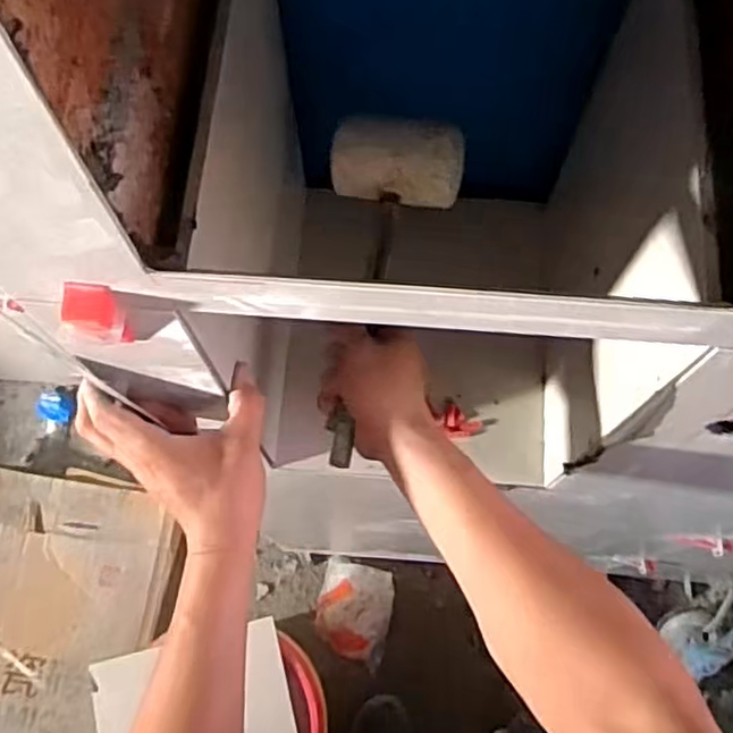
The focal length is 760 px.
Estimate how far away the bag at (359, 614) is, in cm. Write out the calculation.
Edges: (365, 564), (342, 657)
Real size ≈ 18.5 cm
Size in the image = √((365 − 342)² + (657 − 564)²) = 96 px
Distance from the camera = focal length × real size ÷ size in the image = 760 × 18.5 ÷ 96 = 146.5 cm
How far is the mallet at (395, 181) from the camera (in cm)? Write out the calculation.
Edges: (351, 116), (349, 465)
Real size ≈ 27.6 cm
Size in the image = √((351 − 349)² + (465 − 116)²) = 349 px
Distance from the camera = focal length × real size ÷ size in the image = 760 × 27.6 ÷ 349 = 60.1 cm
